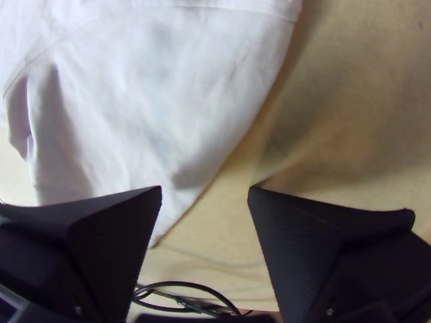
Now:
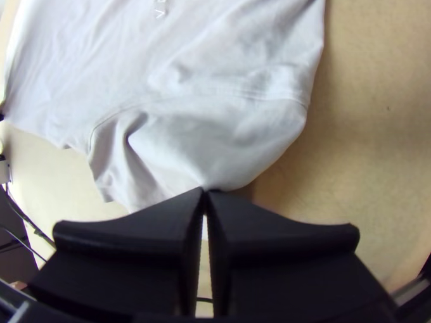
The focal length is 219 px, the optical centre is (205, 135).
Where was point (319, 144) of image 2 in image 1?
[319, 70]
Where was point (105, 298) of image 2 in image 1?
on the gripper
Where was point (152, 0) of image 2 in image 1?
out of view
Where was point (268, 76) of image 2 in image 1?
out of view
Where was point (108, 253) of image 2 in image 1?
on the gripper
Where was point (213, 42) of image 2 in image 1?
out of view
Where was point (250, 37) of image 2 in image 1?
out of view
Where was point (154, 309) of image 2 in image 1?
on the gripper
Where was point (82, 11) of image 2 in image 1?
out of view
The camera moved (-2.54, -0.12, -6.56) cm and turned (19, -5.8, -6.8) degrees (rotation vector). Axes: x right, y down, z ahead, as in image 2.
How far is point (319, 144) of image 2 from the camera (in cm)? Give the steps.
In image 1: (319, 70)
Lens distortion: too large to triangulate
Depth by eye ≈ 14.3 cm
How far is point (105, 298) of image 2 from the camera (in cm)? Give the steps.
In image 1: it moves with the camera, so can't triangulate
Depth by eye ≈ 2.7 cm
